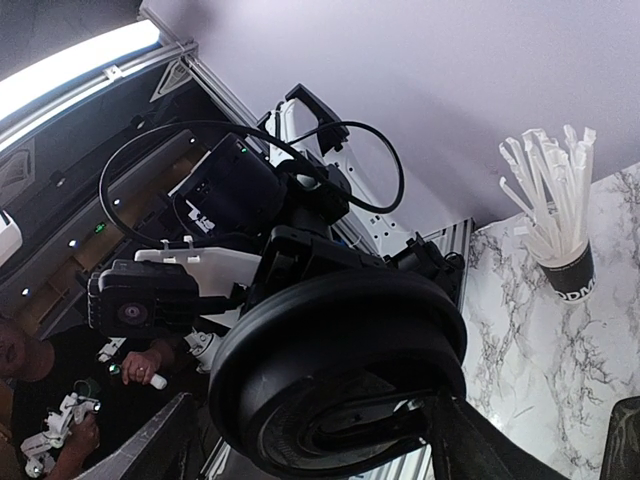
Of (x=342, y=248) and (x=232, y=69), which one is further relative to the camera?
(x=232, y=69)

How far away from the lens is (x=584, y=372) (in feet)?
0.989

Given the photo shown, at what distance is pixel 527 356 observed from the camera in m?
0.385

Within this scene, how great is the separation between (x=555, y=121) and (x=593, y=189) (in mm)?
144

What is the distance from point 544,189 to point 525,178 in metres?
0.032

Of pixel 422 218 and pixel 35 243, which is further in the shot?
pixel 35 243

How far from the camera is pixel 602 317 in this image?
32.9 cm

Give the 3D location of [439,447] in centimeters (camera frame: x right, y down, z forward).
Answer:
(3.8, 6.2, 8.4)

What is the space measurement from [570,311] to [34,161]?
3.587 metres

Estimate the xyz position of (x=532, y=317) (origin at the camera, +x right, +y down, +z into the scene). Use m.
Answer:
(0.321, 0.116, 0.423)

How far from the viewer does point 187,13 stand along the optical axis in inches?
25.12

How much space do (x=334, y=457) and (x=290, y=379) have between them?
0.049 meters

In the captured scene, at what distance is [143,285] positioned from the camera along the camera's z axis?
0.144 m

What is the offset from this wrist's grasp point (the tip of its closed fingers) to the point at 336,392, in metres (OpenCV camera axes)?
(0.005, -0.011, -0.008)

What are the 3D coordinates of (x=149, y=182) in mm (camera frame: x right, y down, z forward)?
(-1762, -600, 3435)

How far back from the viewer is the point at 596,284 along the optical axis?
36.9cm

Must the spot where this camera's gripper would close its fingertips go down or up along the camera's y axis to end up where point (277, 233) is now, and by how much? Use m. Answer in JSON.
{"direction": "up", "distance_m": 0.054}

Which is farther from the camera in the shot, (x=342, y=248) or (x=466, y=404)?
(x=342, y=248)

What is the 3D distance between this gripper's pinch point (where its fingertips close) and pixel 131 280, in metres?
0.101

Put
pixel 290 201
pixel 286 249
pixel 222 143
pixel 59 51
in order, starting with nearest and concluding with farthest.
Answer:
1. pixel 286 249
2. pixel 222 143
3. pixel 290 201
4. pixel 59 51

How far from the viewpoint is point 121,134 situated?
3.480 meters

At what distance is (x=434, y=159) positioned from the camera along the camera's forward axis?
0.664 m

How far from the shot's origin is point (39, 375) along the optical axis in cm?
71.3

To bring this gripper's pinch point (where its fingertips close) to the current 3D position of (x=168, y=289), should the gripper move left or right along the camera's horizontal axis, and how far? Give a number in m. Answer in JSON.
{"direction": "left", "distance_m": 0.068}

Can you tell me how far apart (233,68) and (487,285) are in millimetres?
690

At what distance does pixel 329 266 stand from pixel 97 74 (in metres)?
0.609

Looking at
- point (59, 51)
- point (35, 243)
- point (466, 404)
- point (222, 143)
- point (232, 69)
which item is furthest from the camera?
point (35, 243)
